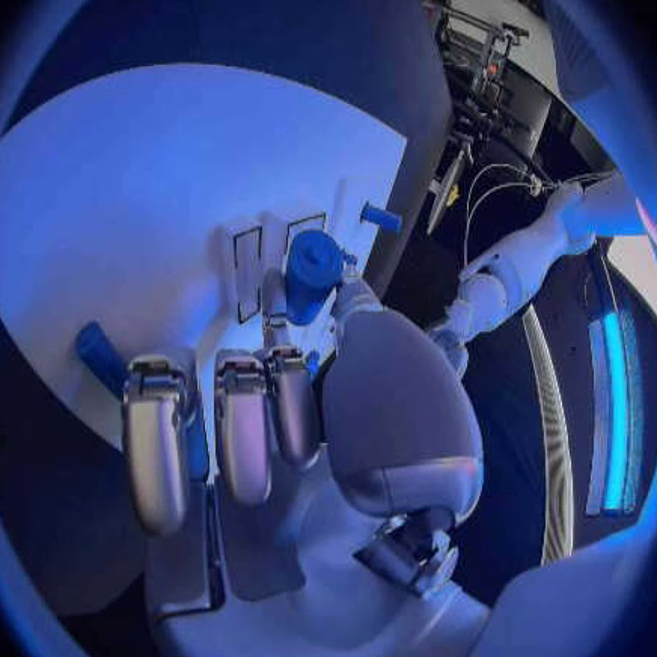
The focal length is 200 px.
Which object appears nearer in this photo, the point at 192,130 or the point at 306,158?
the point at 192,130

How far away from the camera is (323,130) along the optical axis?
0.382 ft

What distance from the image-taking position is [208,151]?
69 mm

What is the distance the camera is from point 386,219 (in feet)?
0.687

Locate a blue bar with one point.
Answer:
[98,354]

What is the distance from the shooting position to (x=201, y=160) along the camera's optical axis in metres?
0.068

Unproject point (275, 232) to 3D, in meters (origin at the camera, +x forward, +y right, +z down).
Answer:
(0.114, -0.032, -0.046)

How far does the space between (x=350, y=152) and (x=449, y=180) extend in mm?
1580

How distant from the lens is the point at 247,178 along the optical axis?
0.094 meters

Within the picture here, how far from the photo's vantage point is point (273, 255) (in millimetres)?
124

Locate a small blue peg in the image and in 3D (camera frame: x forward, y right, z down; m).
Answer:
(378, 217), at (0.212, 0.058, -0.100)

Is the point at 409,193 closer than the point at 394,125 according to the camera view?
No

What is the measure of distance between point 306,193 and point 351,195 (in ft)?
0.233

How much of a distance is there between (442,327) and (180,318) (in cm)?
40.0

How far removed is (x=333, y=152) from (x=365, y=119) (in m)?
0.050

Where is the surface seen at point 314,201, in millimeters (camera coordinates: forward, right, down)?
(150, -11, -82)

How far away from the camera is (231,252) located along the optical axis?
0.330ft

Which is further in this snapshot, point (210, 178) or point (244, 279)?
point (244, 279)

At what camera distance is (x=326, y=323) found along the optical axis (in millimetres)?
320
